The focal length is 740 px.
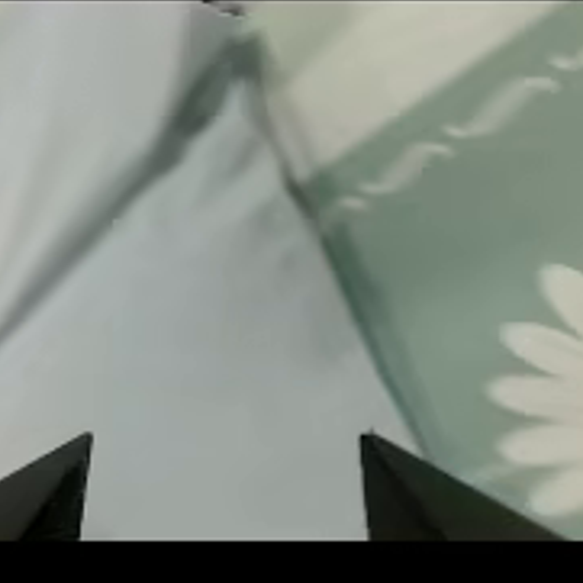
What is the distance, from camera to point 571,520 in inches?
9.85

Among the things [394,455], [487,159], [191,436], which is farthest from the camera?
[191,436]

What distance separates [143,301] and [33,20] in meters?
0.159

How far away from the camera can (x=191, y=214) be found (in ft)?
1.103

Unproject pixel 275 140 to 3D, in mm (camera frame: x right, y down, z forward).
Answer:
(-7, -61, 300)

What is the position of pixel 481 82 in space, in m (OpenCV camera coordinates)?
(0.061, -0.068, 0.248)

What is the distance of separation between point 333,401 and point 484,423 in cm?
6.2

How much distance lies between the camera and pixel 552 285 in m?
0.245

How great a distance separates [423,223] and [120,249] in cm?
16.7

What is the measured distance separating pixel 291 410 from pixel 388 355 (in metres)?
0.054

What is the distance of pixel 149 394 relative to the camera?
368 mm

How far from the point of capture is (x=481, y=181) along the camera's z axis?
0.254 m

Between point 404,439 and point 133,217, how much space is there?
170 mm

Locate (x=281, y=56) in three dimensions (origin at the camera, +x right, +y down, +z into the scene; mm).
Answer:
(-4, -92, 294)

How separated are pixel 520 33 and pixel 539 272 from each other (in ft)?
0.244

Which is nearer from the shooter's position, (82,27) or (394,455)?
(394,455)

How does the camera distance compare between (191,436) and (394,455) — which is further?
(191,436)

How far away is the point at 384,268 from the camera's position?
27.9cm

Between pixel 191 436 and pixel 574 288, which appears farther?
pixel 191 436

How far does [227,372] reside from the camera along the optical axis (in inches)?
13.11

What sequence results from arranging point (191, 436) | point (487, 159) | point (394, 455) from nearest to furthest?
1. point (394, 455)
2. point (487, 159)
3. point (191, 436)

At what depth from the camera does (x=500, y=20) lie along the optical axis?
0.241 m

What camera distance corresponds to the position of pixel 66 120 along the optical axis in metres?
0.379
